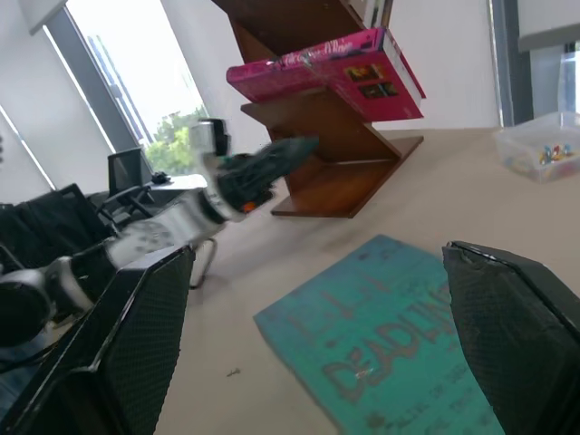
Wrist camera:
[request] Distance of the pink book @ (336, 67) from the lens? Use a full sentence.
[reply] The pink book @ (336, 67) appears at a camera distance of 41.7 centimeters.
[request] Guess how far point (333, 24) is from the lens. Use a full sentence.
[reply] The distance from the camera to point (333, 24) comes out to 50.7 centimeters.
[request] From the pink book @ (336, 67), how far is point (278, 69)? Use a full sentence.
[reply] The actual distance between the pink book @ (336, 67) and point (278, 69) is close to 7.8 centimeters.
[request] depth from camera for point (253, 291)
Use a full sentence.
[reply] Along the camera's viewing axis, point (253, 291) is 43.9 centimeters out.
